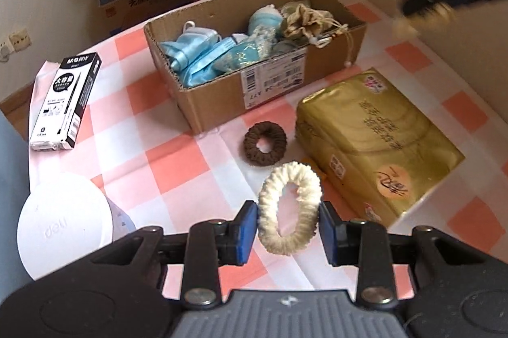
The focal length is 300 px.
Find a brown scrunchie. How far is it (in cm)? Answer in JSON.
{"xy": [270, 130], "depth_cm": 29.8}
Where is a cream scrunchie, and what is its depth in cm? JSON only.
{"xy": [300, 174], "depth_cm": 14.9}
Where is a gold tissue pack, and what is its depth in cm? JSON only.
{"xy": [376, 147], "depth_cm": 23.3}
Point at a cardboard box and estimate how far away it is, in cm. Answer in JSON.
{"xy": [219, 101], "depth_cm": 27.9}
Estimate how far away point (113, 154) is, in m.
0.288
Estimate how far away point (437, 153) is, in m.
0.231
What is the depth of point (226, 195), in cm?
26.9
